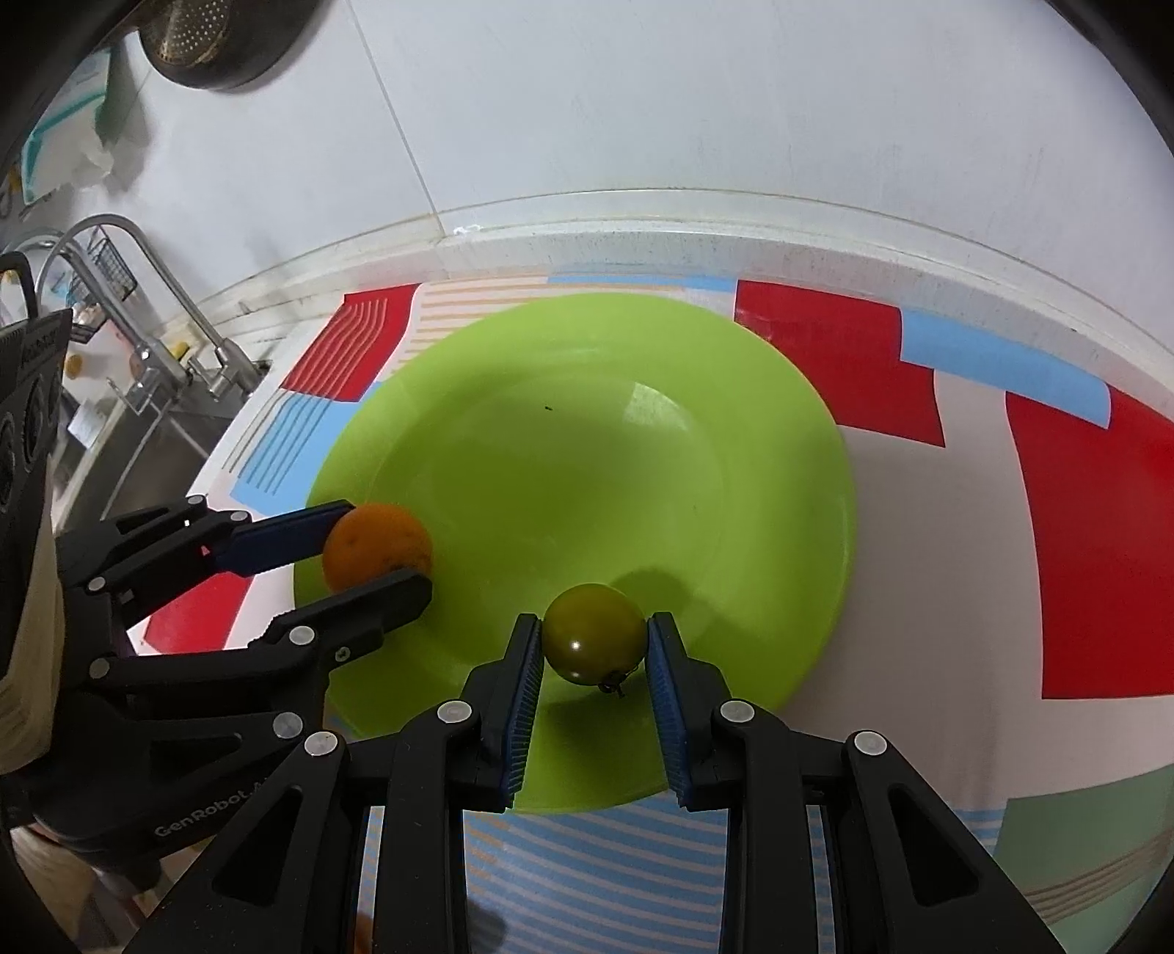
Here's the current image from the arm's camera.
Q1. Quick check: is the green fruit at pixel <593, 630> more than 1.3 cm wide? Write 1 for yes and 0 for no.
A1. 1

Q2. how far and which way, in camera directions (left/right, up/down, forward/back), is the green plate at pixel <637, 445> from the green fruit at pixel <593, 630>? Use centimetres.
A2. right by 1.7, up by 5.3, forward by 6.6

